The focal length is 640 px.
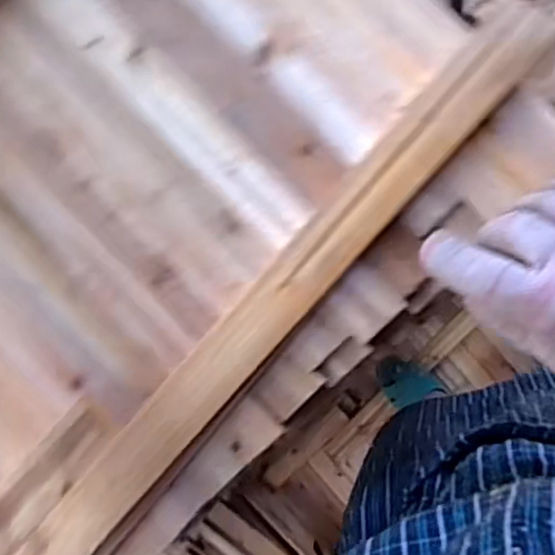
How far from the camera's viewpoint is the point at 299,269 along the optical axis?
1.443 ft

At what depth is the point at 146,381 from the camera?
0.481 meters

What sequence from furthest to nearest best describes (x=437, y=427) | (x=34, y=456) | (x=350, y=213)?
(x=437, y=427)
(x=34, y=456)
(x=350, y=213)

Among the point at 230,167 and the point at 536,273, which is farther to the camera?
the point at 230,167

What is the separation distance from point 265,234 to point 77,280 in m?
0.153

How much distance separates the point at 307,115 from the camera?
46.8cm

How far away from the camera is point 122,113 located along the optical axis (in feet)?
1.619

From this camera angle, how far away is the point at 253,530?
4.116 ft

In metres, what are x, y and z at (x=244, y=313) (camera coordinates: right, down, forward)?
(-0.022, 0.025, 0.443)

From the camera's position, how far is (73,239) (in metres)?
0.507

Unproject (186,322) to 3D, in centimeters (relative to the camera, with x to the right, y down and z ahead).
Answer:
(-6.7, 3.4, 48.4)

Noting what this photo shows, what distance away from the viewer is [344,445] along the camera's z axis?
1.263 meters

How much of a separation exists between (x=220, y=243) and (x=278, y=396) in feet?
0.398

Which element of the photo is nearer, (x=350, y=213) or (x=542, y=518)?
(x=542, y=518)

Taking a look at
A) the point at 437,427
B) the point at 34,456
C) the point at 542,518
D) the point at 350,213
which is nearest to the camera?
the point at 542,518

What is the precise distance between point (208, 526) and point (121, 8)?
1.027 metres

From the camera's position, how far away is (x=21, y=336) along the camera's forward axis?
1.689 feet

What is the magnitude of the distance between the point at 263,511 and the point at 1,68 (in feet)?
3.244

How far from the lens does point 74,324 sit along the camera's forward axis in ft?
1.648

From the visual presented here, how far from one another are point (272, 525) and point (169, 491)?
0.846 meters

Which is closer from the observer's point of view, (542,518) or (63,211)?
(542,518)

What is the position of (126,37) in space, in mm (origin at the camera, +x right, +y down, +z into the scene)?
(-112, -180, 494)

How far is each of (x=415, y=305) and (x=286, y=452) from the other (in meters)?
0.881
